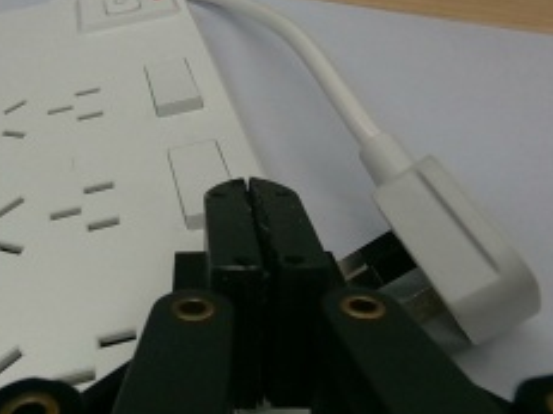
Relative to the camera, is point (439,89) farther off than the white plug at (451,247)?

Yes

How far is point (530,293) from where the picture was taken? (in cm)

The camera is separated from point (530,293) by 10.6 cm.

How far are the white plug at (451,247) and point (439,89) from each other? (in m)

distance from the white plug at (451,247) to point (439,89) is roughly 0.103 m

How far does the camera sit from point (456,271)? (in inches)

Relative to the camera, point (456,271) sits at a depth of 4.2 in.

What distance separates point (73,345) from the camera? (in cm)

Point (73,345) lies at roughly 10.0 cm from the camera.

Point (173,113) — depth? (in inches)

Point (173,113) sits 5.8 in from the camera.

